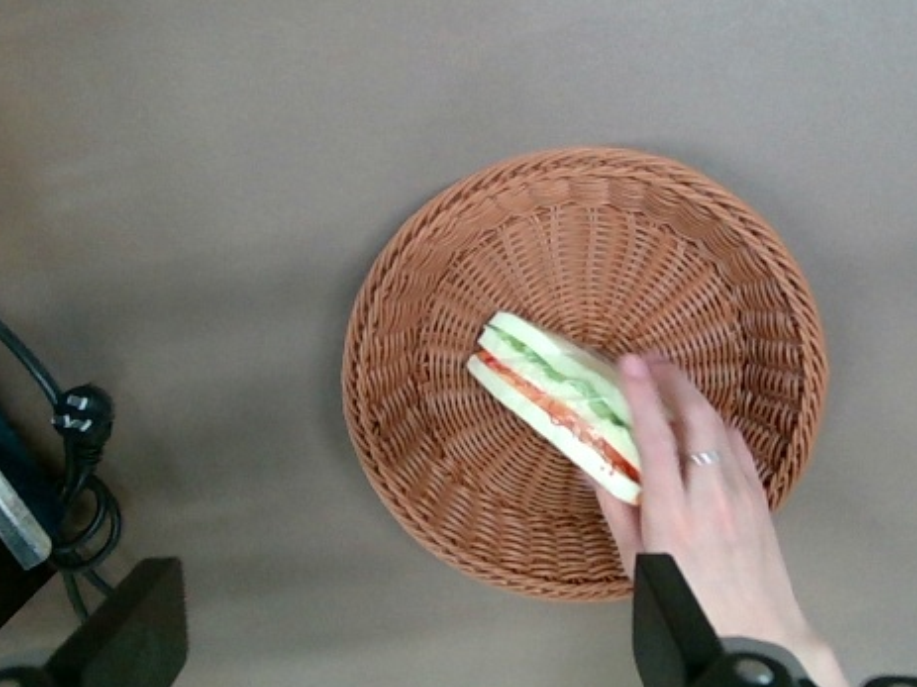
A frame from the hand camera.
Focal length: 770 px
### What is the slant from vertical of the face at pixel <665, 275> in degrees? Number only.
85

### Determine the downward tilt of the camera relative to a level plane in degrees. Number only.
71

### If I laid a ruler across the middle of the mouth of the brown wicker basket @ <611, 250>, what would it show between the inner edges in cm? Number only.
27.1

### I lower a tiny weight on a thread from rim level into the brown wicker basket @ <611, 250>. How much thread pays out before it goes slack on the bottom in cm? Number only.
4.3

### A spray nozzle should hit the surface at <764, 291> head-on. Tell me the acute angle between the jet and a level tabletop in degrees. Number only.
29

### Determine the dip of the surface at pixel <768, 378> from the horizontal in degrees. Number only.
60

